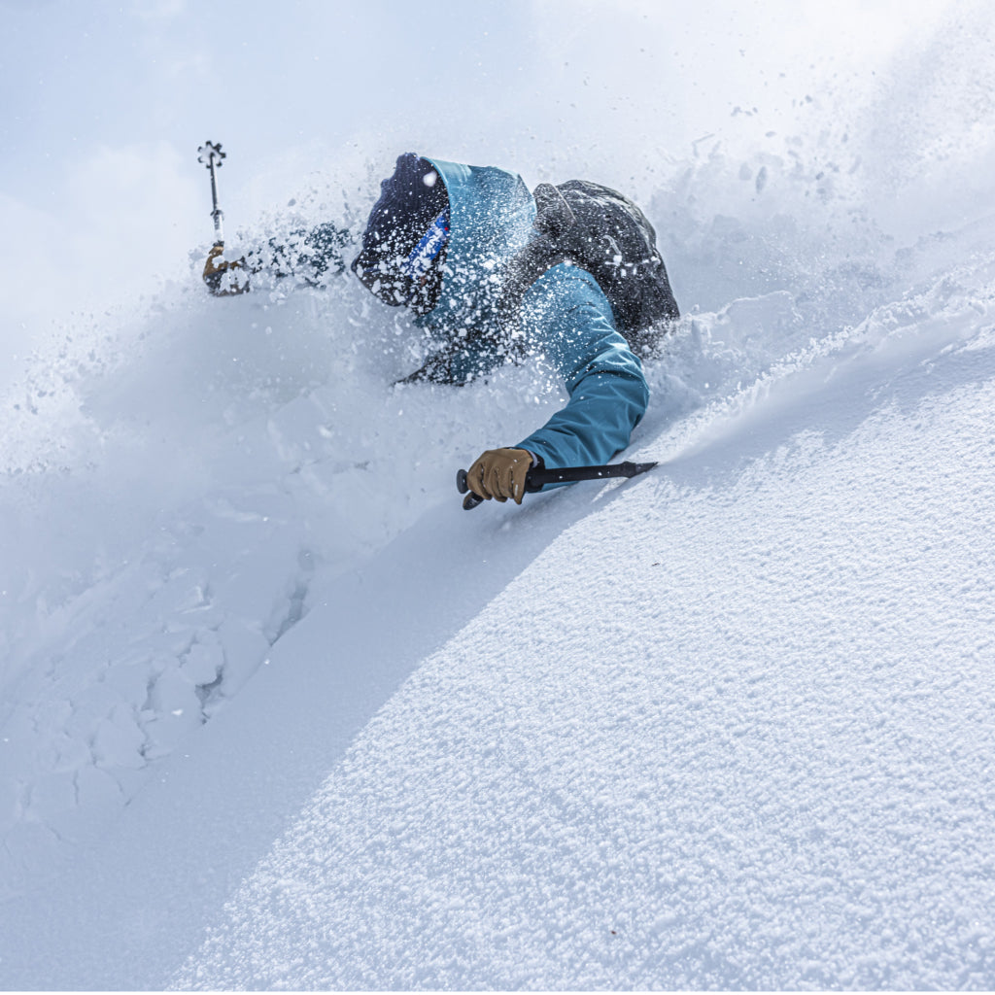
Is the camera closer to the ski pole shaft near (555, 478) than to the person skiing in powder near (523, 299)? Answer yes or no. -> Yes
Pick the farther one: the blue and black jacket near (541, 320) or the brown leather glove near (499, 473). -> Farther: the blue and black jacket
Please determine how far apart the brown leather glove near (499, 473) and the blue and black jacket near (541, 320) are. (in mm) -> They're about 603 mm apart.
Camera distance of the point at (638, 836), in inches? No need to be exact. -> 44 in.
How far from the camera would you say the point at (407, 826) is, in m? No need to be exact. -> 1.24 m from the camera.
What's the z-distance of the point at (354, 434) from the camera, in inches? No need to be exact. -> Depth: 85 in.
